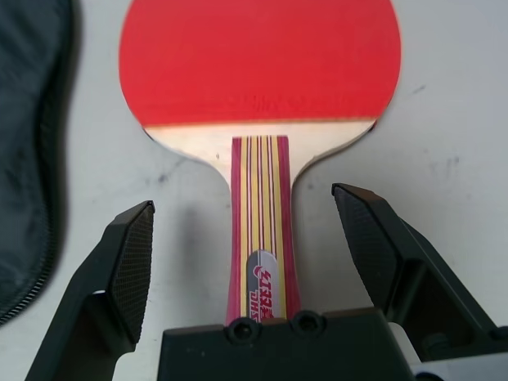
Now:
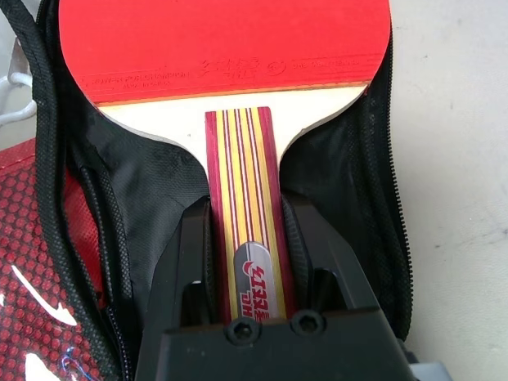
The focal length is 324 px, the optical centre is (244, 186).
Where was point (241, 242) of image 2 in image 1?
moved
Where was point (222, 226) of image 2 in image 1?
moved
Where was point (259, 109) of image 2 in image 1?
moved
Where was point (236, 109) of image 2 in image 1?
moved
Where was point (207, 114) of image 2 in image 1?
moved
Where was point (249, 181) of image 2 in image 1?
moved
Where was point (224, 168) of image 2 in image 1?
moved
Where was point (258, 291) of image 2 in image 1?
moved
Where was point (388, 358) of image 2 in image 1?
on the gripper
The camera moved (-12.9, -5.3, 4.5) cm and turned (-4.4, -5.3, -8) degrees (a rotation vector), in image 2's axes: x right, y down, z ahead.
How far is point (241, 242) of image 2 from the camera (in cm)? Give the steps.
In image 1: it moved, so can't triangulate
Depth by eye ~ 9.9 cm
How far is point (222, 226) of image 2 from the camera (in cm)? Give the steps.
In image 1: it moved, so can't triangulate
Depth by eye ~ 10.1 cm
